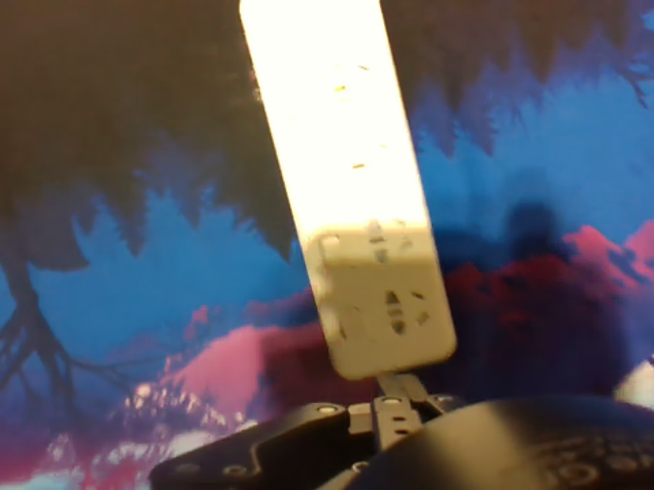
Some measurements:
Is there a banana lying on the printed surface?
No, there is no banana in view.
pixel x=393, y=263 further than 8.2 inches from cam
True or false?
true
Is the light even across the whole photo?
No, a patch of very bright light washes out much of the scene's middle and top, while other areas are dim.
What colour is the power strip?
The power strip is white.
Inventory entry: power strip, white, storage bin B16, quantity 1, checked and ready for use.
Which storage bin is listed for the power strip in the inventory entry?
The inventory entry lists storage bin B16.
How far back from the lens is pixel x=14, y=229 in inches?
Around 14.1 inches.
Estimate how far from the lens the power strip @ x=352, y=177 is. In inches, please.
Roughly 13.3 inches.
